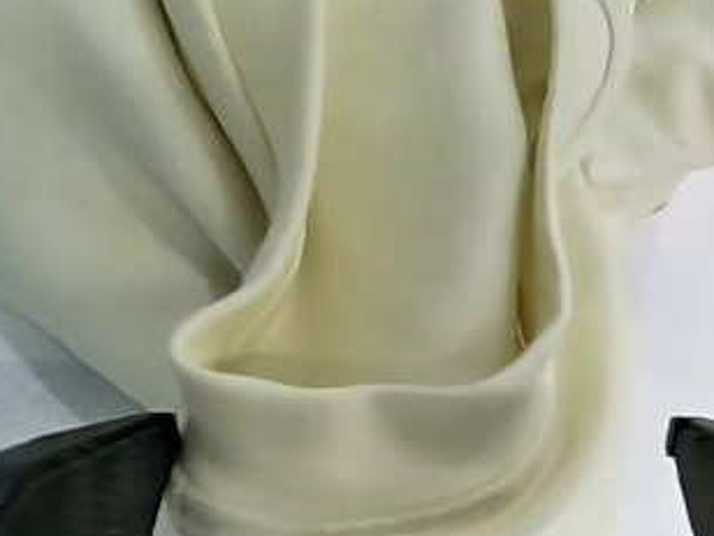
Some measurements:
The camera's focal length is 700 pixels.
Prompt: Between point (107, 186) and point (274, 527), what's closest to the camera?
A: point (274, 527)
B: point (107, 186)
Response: A

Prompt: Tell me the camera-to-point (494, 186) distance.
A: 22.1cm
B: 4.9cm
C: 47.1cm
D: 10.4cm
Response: D

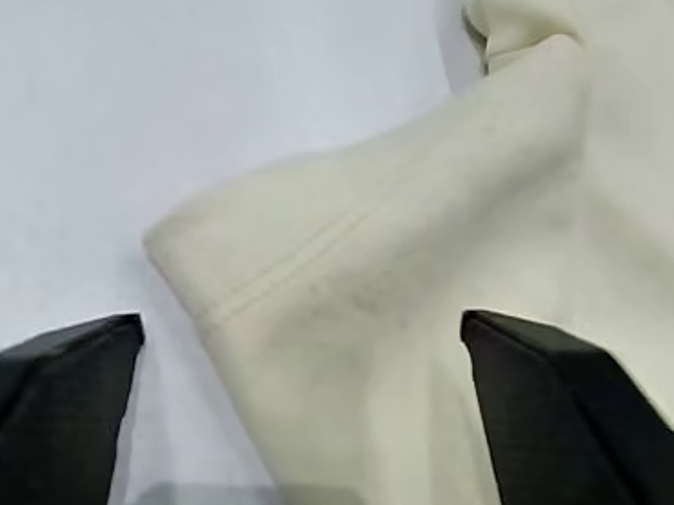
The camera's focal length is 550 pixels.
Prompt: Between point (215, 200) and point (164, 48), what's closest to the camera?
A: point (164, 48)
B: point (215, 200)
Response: B

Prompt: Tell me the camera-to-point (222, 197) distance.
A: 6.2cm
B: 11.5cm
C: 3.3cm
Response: B

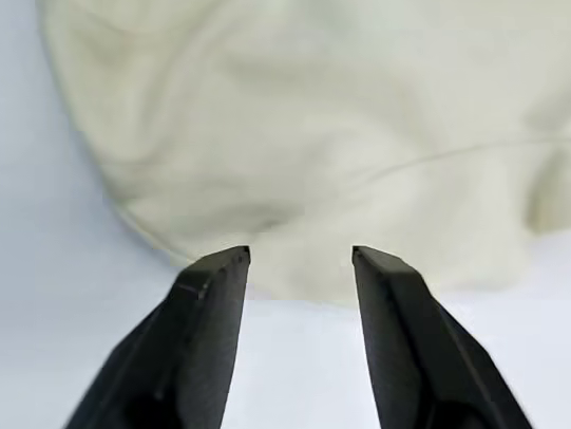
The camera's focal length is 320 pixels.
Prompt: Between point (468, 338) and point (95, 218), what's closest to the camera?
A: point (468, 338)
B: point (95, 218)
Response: A

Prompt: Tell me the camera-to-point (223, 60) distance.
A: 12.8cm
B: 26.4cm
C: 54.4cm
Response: A

